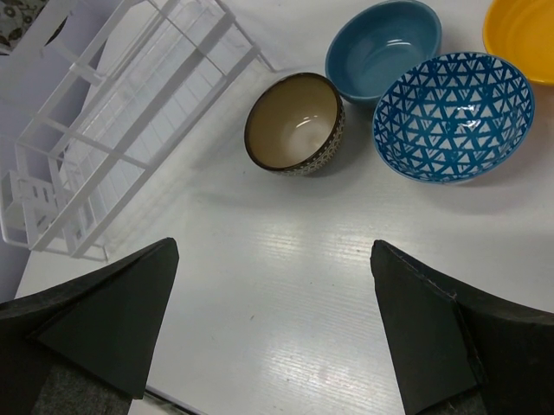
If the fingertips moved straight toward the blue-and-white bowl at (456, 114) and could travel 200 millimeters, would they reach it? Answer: No.
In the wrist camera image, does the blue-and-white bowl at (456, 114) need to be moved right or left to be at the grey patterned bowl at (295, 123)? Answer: Left.
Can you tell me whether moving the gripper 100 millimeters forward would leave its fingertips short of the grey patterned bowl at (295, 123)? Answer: Yes.
